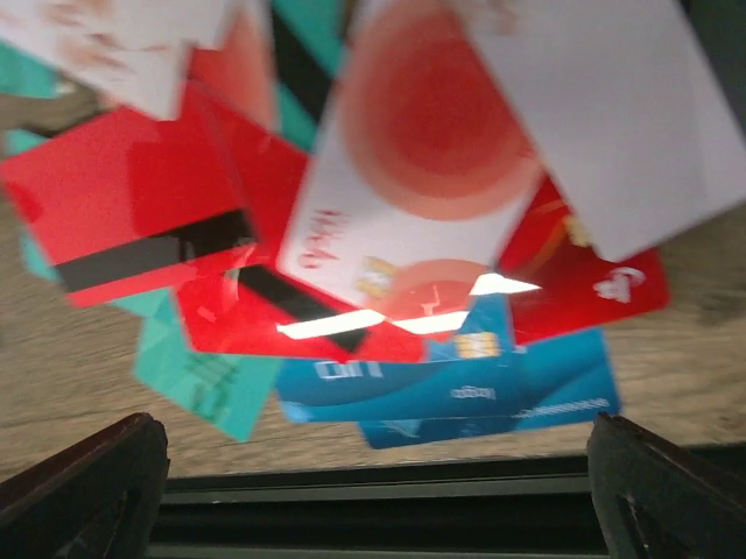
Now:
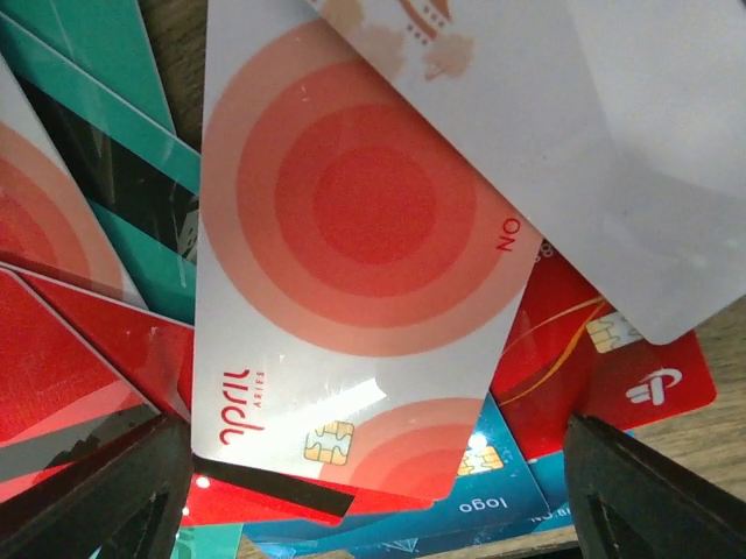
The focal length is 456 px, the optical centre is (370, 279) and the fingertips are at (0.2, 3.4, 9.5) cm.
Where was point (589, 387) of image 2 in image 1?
[564, 275]
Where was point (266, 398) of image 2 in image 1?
[344, 235]
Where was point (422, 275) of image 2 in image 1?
[467, 164]
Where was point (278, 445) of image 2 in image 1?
[338, 274]
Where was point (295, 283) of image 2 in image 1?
[386, 153]
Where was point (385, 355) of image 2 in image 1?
[430, 218]
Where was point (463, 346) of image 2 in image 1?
[483, 221]
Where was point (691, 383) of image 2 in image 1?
[650, 287]
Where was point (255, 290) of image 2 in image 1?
[357, 153]
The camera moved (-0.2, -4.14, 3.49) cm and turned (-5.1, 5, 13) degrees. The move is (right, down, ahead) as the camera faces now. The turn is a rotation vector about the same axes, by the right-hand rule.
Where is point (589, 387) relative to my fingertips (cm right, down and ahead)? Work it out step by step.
Same point in image 1: (564, 275)
Lens distortion: small
With the camera's turn undone = (564, 275) rotated by (5.1, -5, -13) degrees = (510, 197)
Parallax in y = 197 - 387 = -190 px
Pixels from centre = 197 - 279 = -82 px
Depth = (focal length · move down - pixels from centre · move ahead) / parallax = (456 · (-4.14) - (-82) · 3.49) / (-190) = (-1887.84 - (-286.18)) / (-190) = -1601.66 / (-190) = 8.4 cm
Right of the camera = (x - centre x) · depth / focal length = (589 - 370) · 8.4 / 456 = 4.0 cm
Down from the camera = (y - centre y) · depth / focal length = (387 - 279) · 8.4 / 456 = 2.0 cm
From the fingertips = (right, down, depth) - fingertips = (4.0, 2.0, 8.4) - (0.2, 3.4, 9.5) = (3.8, -1.4, -1.1) cm
If I closed now, would that point be between the fingertips? maybe
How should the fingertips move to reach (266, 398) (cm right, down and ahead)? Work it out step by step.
Same point in image 1: (344, 235)
Lens distortion: small
With the camera's turn undone = (344, 235) rotated by (5.1, -5, -13) degrees = (289, 205)
Parallax in y = 205 - 398 = -193 px
Pixels from centre = 205 - 279 = -74 px
Depth = (focal length · move down - pixels from centre · move ahead) / parallax = (456 · (-4.14) - (-74) · 3.49) / (-193) = (-1887.84 - (-258.26)) / (-193) = -1629.58 / (-193) = 8.4 cm
Right of the camera = (x - centre x) · depth / focal length = (266 - 370) · 8.4 / 456 = -1.9 cm
Down from the camera = (y - centre y) · depth / focal length = (398 - 279) · 8.4 / 456 = 2.2 cm
From the fingertips = (right, down, depth) - fingertips = (-1.9, 2.2, 8.4) - (0.2, 3.4, 9.5) = (-2.1, -1.2, -1.1) cm
If I closed now, would that point be between the fingertips? maybe
